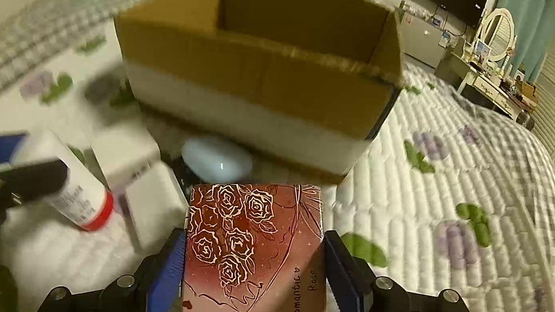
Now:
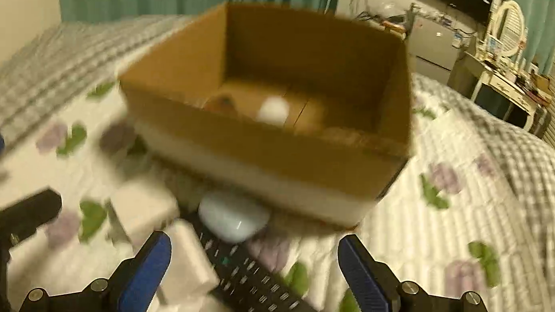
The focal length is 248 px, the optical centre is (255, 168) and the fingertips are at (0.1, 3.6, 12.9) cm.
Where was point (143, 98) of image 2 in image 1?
[138, 33]
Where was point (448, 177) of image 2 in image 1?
[434, 144]
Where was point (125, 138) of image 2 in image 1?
[110, 90]
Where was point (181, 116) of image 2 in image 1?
[175, 48]
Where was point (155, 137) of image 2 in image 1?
[143, 80]
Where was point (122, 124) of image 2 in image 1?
[107, 77]
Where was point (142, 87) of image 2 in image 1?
[137, 23]
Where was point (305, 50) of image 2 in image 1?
[297, 17]
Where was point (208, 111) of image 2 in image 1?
[204, 38]
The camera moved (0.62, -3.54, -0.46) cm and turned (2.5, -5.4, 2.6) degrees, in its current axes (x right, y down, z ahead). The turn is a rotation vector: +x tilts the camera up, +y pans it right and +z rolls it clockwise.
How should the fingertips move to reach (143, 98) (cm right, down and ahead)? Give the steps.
Match in image 1: (138, 33)
Lens distortion: too large to triangulate
Estimated depth ≈ 16.3 cm
Right of the camera ≈ -8.2 cm
Down from the camera ≈ -5.1 cm
From the fingertips = (right, down, depth) − fingertips = (-8.2, -5.1, 16.3) − (0.1, 3.6, 12.9) = (-8.3, -8.7, 3.4) cm
Between the fingers? no
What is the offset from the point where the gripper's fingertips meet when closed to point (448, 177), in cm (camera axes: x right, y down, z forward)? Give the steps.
Match in image 1: (434, 144)
Lens distortion: too large to triangulate
Estimated depth ≈ 21.3 cm
Right of the camera ≈ 21.4 cm
Down from the camera ≈ 1.1 cm
From the fingertips = (right, down, depth) − fingertips = (21.4, 1.1, 21.3) − (0.1, 3.6, 12.9) = (21.3, -2.5, 8.4) cm
Between the fingers? no
